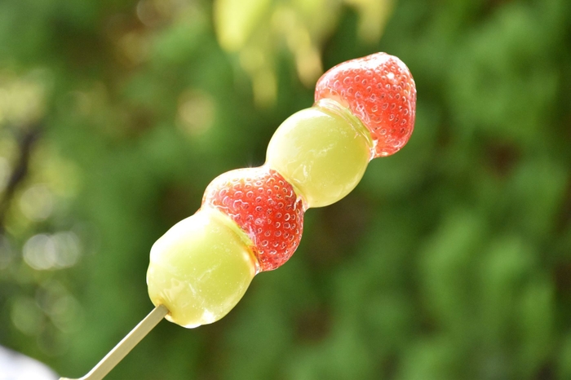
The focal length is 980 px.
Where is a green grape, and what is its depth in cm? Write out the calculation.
Location: (201, 268)
Opposite edges: (170, 320), (228, 218)
Size in pixels = sqrt((228 - 170)^2 + (320 - 218)^2) = 117 px
Real size: about 3.0 cm
Depth = focal length * real size / size in pixels = 980 * 3.0 / 117 = 25.1 cm
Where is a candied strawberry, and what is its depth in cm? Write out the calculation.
Location: (374, 97)
Opposite edges: (341, 64), (411, 133)
Size in pixels = sqrt((411 - 341)^2 + (133 - 64)^2) = 98 px
Real size: about 2.8 cm
Depth = focal length * real size / size in pixels = 980 * 2.8 / 98 = 28.0 cm
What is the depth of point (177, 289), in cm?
24.8
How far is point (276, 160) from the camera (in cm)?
26.9
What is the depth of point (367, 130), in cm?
27.4
